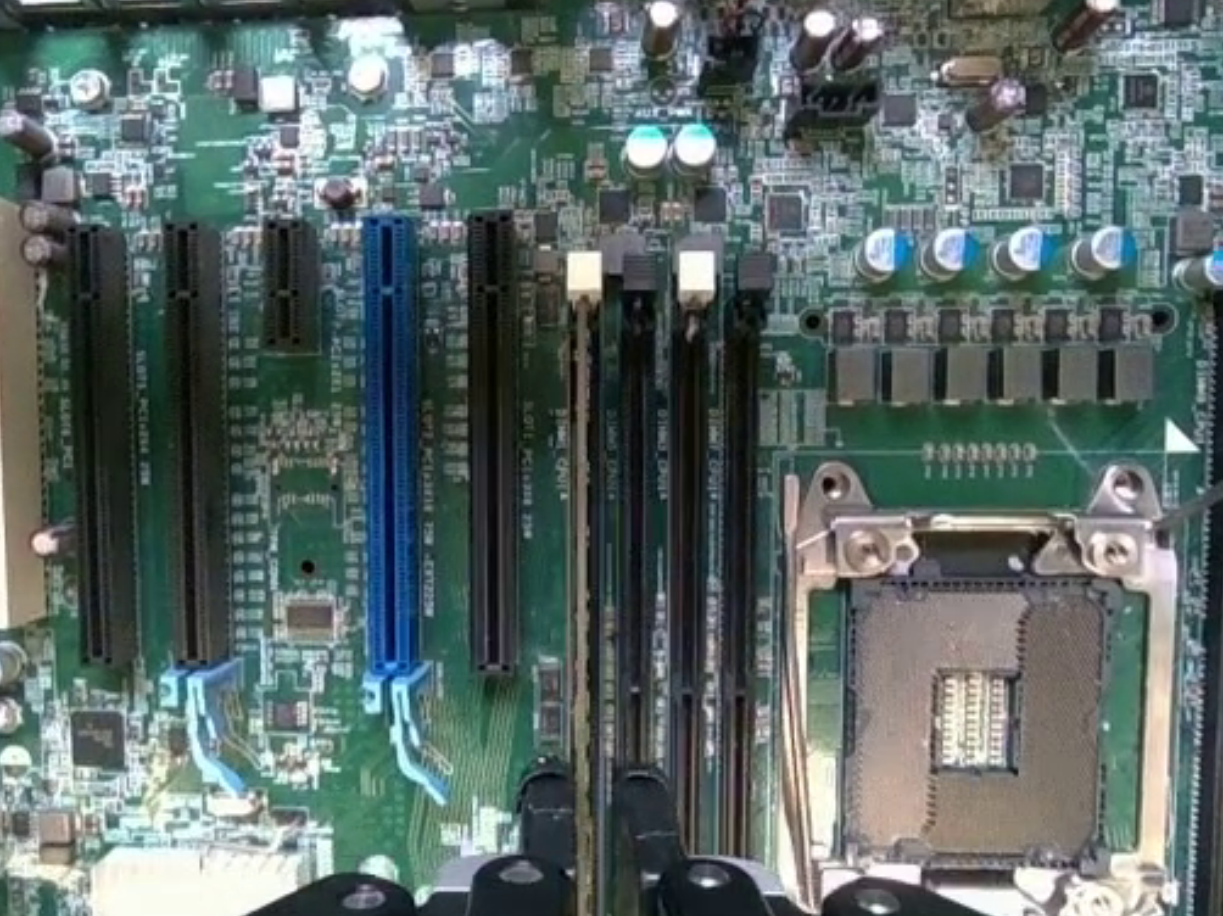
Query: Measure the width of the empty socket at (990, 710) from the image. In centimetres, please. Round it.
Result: 5 centimetres wide.
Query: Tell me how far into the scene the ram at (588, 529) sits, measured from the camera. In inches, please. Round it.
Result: I'd say 8 inches.
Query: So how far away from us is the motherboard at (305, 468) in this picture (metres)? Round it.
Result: It's about 0.20 metres away.
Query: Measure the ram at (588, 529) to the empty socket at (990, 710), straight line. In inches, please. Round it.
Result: 3 inches or so.
